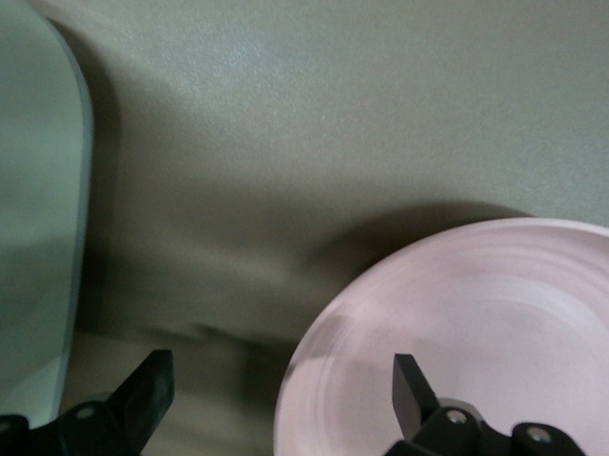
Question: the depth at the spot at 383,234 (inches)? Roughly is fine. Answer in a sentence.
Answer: The spot at 383,234 has a depth from the camera of 7 in.

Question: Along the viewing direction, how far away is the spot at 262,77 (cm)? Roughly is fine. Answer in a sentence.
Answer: The spot at 262,77 sits 15 cm from the camera.

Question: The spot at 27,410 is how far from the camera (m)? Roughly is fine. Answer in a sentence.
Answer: The depth of the spot at 27,410 is 0.15 m.

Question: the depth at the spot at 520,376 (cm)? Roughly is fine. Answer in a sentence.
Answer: The spot at 520,376 is at a depth of 17 cm.

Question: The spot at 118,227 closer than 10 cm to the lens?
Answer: no

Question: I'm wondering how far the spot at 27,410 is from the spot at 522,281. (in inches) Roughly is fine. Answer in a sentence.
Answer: Going straight from the spot at 522,281 to the spot at 27,410 covers 8 in.

